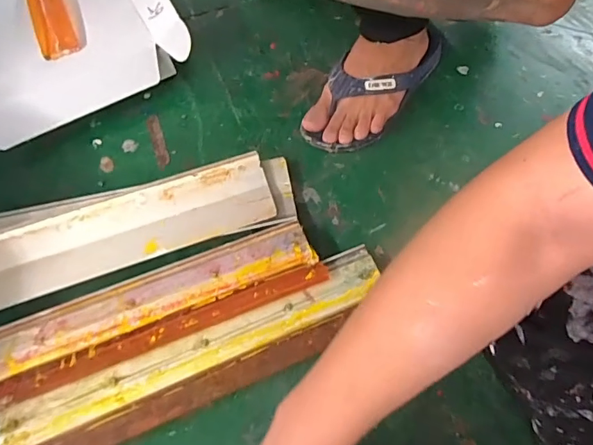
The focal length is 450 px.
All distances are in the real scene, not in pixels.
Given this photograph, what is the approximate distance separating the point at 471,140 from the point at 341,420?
44.0 centimetres

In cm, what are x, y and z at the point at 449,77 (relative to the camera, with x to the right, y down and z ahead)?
(24.1, -22.8, 66.2)

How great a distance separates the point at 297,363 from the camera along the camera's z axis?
49.0 cm

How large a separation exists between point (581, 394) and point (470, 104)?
17.20 inches

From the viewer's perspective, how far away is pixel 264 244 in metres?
0.537

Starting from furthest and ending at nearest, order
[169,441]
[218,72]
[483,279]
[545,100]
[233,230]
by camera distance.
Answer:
[218,72], [545,100], [233,230], [169,441], [483,279]

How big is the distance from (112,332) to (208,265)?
0.378ft

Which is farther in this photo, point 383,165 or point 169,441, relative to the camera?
point 383,165

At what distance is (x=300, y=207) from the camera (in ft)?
1.926

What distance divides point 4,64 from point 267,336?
0.544 meters

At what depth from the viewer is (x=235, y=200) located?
573 millimetres

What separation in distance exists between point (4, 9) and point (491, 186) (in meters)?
0.852

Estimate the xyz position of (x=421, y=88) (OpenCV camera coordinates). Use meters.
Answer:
(0.193, -0.205, 0.654)

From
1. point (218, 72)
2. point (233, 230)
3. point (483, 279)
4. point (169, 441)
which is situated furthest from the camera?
point (218, 72)

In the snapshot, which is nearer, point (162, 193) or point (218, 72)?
point (162, 193)

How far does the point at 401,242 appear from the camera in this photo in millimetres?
550

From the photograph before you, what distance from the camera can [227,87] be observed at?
2.292ft

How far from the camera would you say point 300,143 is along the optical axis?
62.9 cm

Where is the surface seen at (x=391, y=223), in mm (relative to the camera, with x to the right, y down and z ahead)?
(122, 0, 561)

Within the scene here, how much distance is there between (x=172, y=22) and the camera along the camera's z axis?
2.164ft

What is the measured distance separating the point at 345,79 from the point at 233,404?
41.8 centimetres

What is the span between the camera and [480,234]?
267mm
